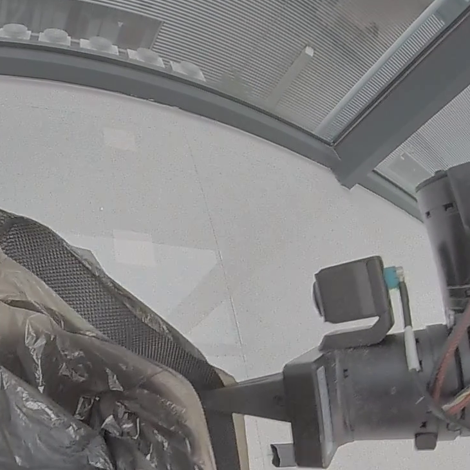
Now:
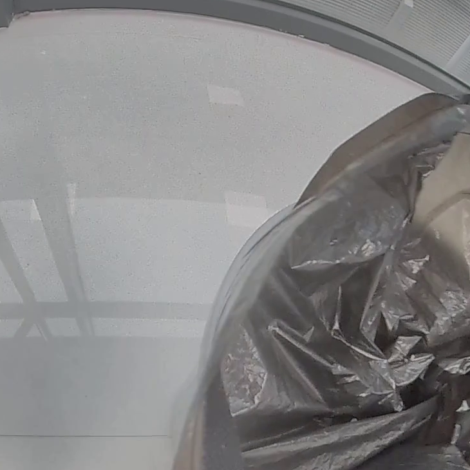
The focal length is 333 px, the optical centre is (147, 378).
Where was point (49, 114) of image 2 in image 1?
out of view
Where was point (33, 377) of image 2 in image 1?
out of view
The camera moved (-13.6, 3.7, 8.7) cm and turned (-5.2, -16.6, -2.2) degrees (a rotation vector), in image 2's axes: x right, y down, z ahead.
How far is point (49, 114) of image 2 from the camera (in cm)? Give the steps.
Same point in image 1: out of view, so can't triangulate
Depth ≈ 42.5 cm
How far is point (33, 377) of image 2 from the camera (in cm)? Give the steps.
Same point in image 1: out of view, so can't triangulate
Depth ≈ 35.6 cm
